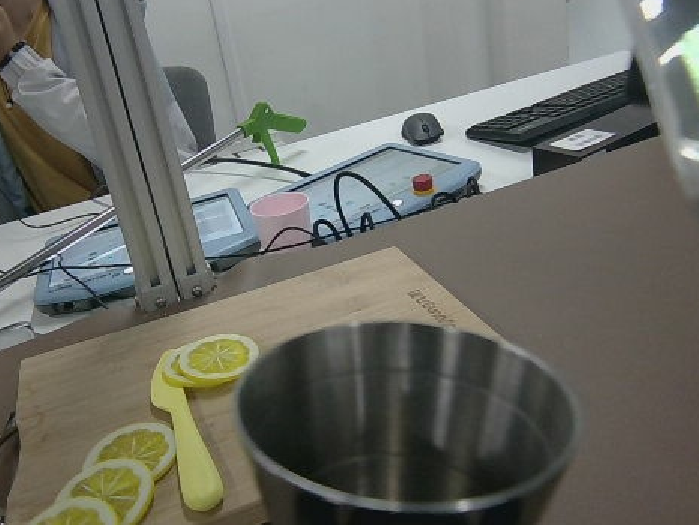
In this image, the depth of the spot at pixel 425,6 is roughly 272.2 centimeters.
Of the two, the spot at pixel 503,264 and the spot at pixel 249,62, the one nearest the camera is the spot at pixel 503,264.
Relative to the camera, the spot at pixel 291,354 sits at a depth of 24.5 centimeters.
